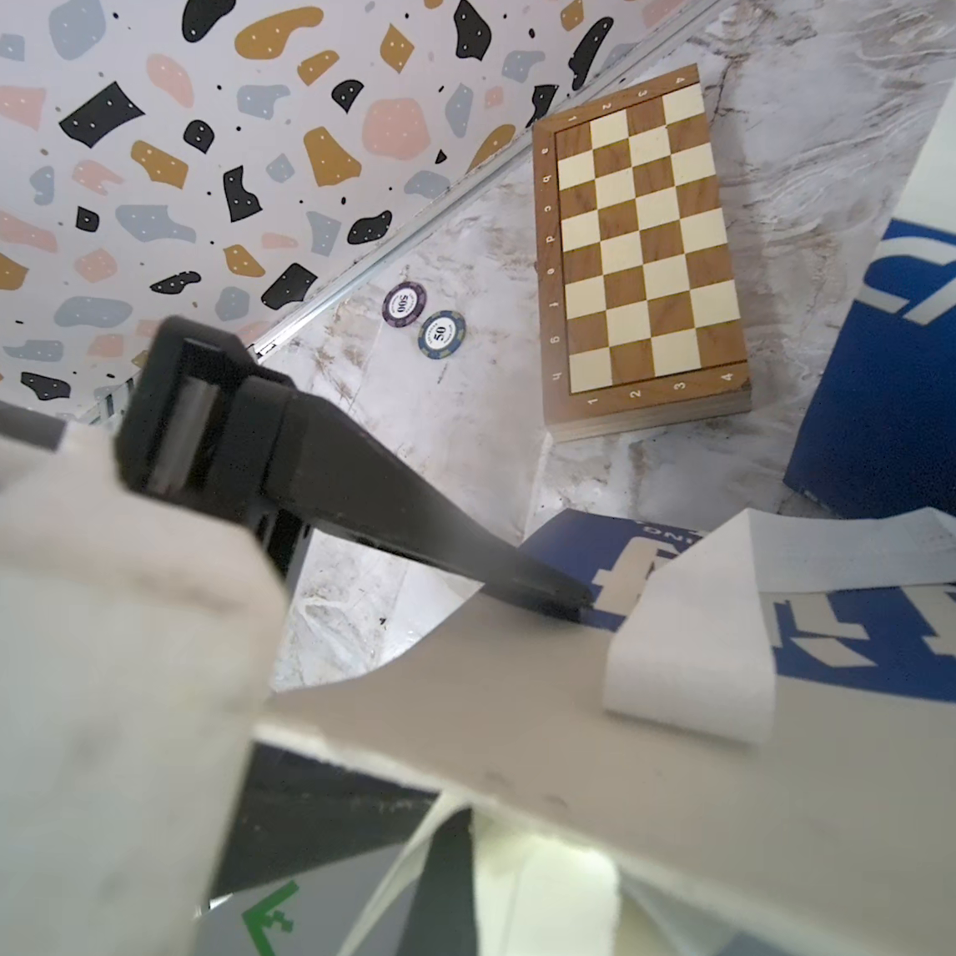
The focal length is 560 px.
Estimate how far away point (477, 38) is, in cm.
46.5
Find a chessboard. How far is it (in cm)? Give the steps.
Pixel: (641, 333)
Edge pixels: (537, 267), (726, 237)
Size in pixels = √((726 − 537)² + (267 − 237)²) = 191 px
Real size ≈ 12.0 cm
Depth = focal length × real size / size in pixels = 560 × 12.0 / 191 = 35.2 cm
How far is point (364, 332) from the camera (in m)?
0.479
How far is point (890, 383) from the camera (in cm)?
18.8
